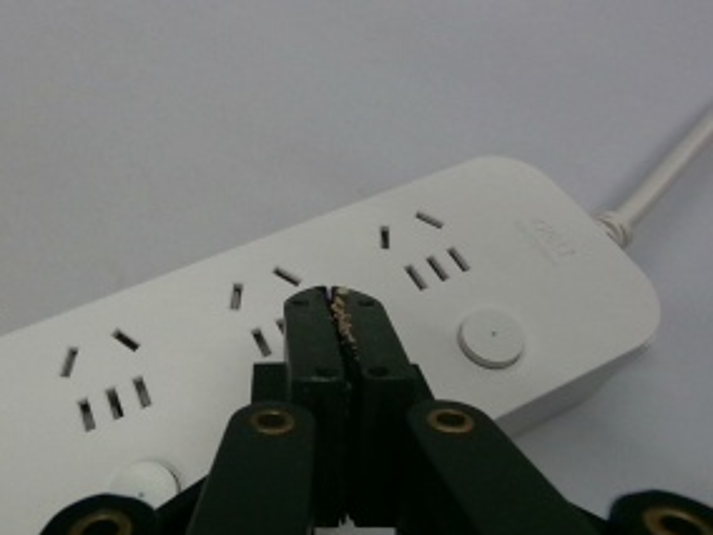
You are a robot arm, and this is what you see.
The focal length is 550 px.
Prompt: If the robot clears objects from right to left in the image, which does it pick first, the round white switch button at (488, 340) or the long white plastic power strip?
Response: The round white switch button

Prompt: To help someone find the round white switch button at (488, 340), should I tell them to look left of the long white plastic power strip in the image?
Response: No

